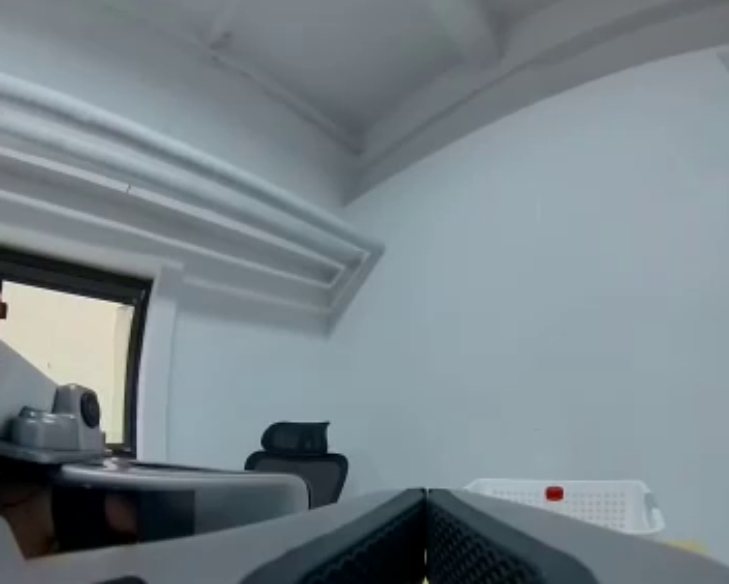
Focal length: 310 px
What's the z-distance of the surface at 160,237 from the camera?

1.452 metres

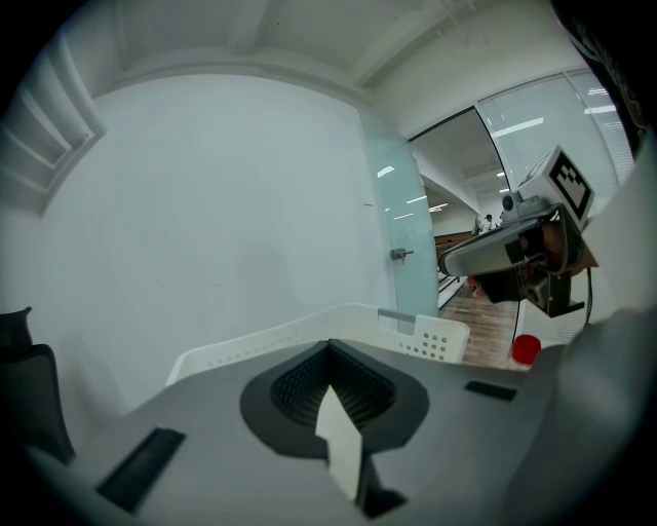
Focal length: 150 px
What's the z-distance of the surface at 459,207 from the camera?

4.003 metres

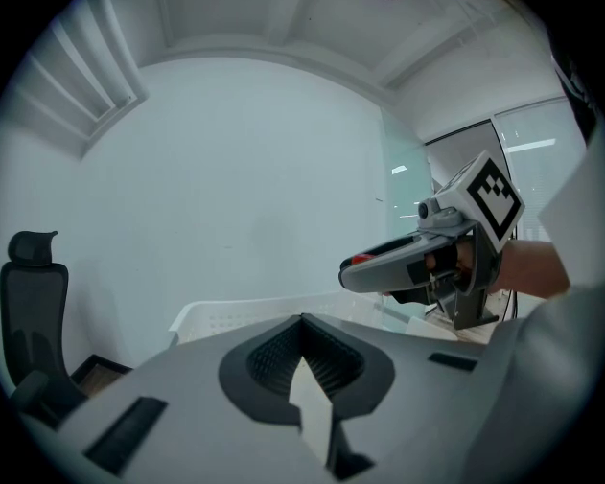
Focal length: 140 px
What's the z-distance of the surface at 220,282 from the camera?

0.670 metres

